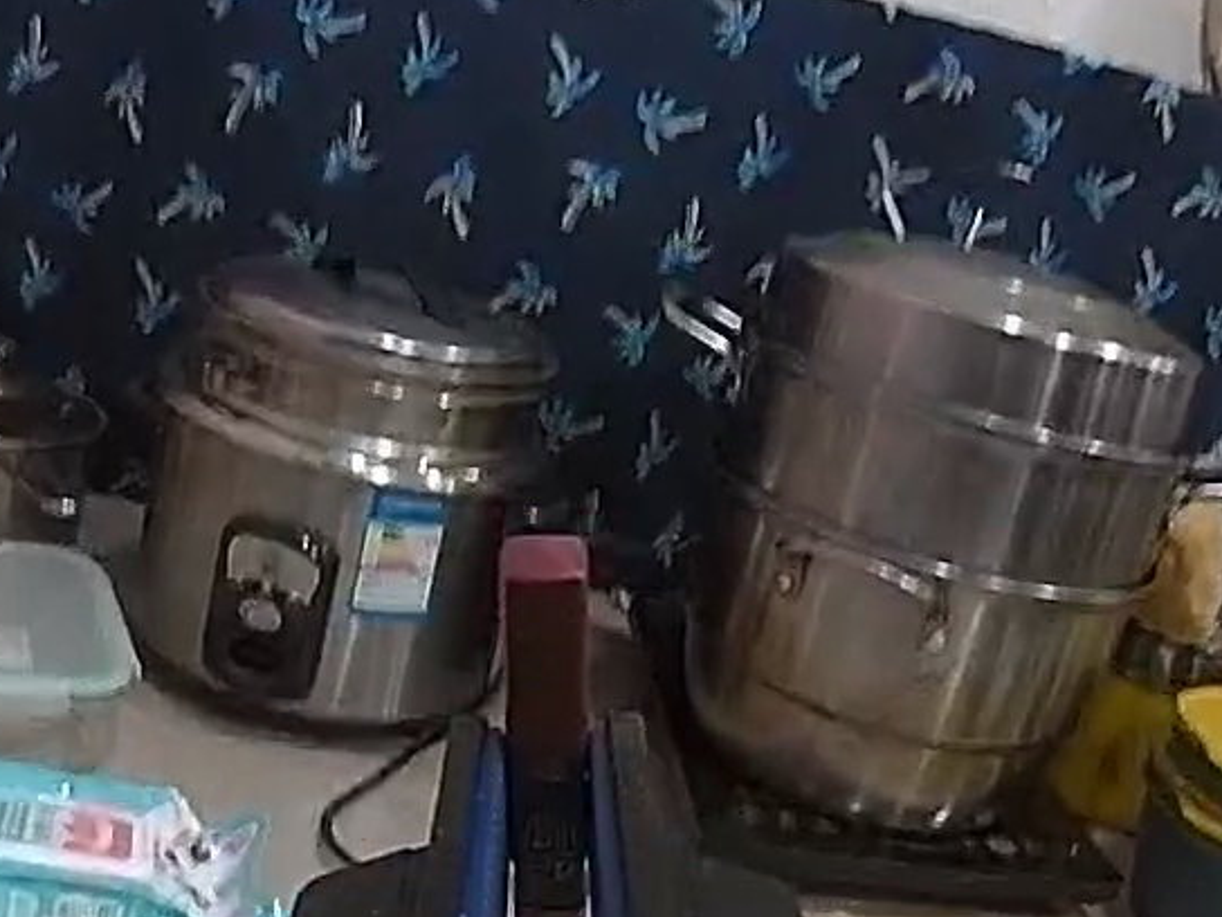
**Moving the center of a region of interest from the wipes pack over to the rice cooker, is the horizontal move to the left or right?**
right

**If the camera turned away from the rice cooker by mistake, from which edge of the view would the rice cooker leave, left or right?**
left

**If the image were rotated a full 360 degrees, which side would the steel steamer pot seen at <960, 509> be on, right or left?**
right

